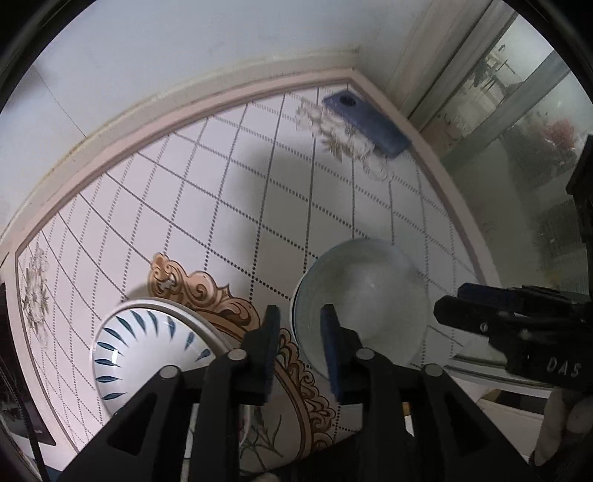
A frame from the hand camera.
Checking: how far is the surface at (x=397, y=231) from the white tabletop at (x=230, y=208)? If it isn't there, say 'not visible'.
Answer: 21.9cm
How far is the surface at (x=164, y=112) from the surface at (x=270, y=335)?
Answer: 39.6cm
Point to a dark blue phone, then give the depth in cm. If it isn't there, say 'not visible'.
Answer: (x=367, y=124), 31.8cm
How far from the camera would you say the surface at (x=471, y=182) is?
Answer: 38.4cm
